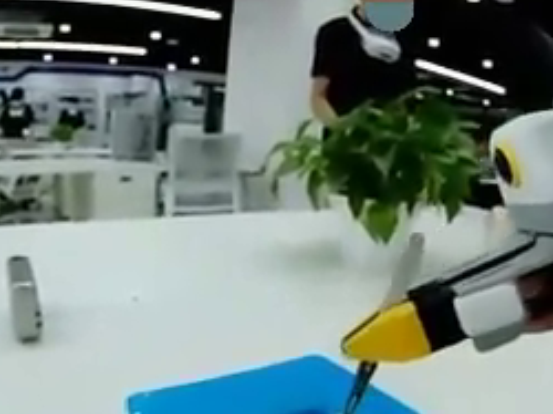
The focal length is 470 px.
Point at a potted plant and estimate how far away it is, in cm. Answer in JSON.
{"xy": [397, 158], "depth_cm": 75.1}
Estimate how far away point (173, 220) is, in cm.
117.8
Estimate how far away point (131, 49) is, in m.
5.129
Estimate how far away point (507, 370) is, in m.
0.463
